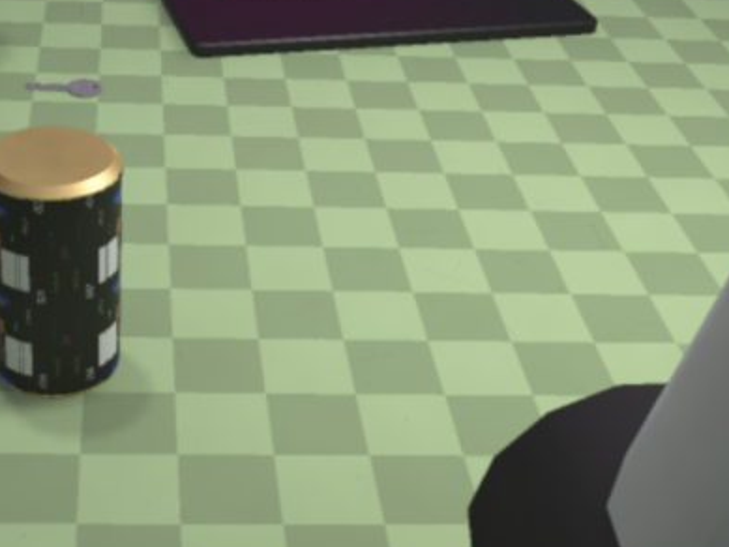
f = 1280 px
- Depth reading at the key near column 72, row 88 in millimetres?
- Maybe 900 millimeters.
- Depth reading at point column 475, row 0 in millimetres?
- Maybe 1093 millimeters.
- Depth reading at point column 578, row 444 in millimetres?
- Maybe 389 millimeters.
- Depth reading at point column 148, row 250 in millimetres?
- Maybe 745 millimeters.
- Depth reading at point column 246, row 53 in millimetres?
- Maybe 982 millimeters.
- Depth reading at point column 2, row 281 in millimetres?
- Maybe 587 millimeters.
